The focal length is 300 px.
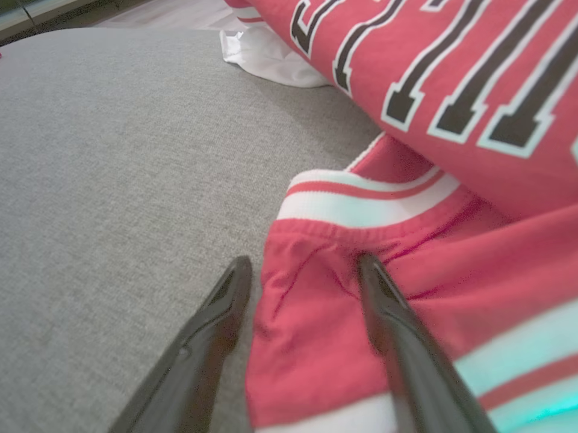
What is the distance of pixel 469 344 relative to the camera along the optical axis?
7.0 centimetres

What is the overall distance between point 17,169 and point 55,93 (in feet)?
0.301

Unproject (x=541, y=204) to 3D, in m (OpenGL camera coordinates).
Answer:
(0.063, 0.003, -0.071)

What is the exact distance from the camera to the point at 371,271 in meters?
0.090

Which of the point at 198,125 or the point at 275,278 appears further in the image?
the point at 198,125

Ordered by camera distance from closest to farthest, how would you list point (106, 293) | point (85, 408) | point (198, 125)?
point (85, 408), point (106, 293), point (198, 125)

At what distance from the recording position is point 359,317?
0.087 meters

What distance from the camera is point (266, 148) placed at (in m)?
0.143

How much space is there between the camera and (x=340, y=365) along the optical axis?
3.01 inches

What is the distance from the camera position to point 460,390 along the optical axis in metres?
0.056

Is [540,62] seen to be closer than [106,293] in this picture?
Yes

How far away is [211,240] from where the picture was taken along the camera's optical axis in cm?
11.1

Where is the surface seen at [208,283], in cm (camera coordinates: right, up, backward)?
(-2.7, -2.3, -9.9)

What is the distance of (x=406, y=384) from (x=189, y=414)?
0.155ft

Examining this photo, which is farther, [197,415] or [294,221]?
[294,221]

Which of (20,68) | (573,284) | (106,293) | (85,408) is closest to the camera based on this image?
(573,284)

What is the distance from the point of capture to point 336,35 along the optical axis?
0.117 meters

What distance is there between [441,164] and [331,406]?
76 millimetres

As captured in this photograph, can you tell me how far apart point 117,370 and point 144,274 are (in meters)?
0.032

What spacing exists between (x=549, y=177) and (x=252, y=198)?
0.309ft

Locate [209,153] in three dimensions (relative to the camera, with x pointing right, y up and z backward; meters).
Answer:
(-0.038, 0.030, -0.145)

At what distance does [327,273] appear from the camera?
0.306 feet

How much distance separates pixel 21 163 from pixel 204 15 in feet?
6.123
